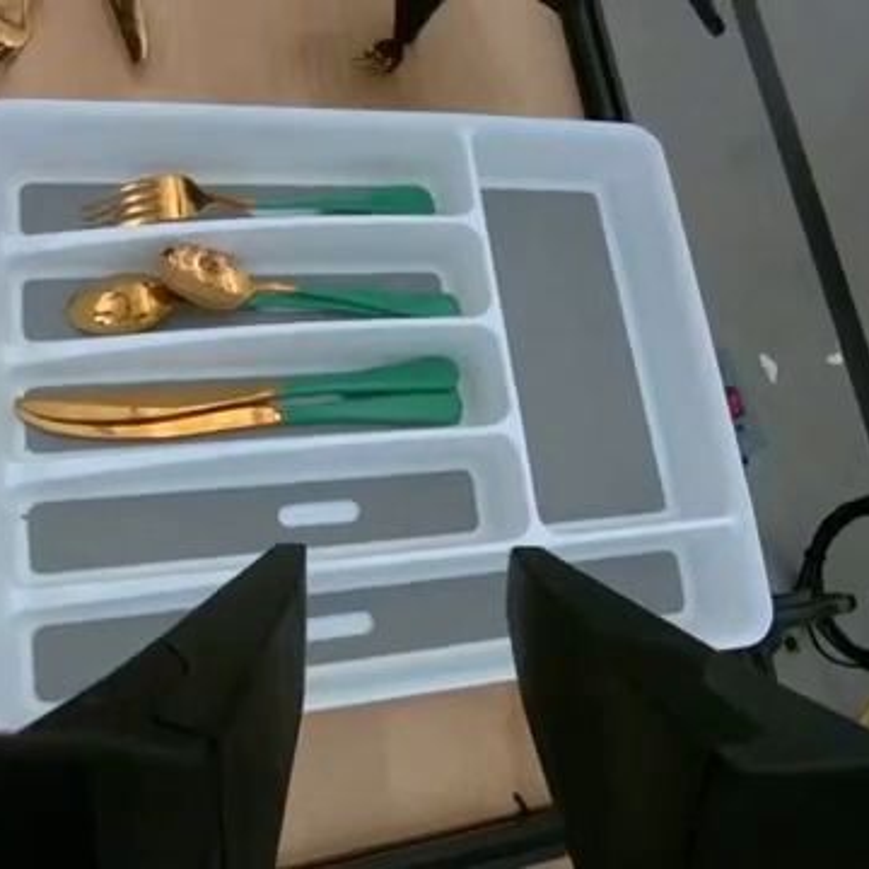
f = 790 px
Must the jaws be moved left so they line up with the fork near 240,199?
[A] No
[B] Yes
[B] Yes
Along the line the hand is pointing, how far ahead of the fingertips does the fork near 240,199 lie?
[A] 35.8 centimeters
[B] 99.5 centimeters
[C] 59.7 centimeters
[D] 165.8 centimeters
[A] 35.8 centimeters
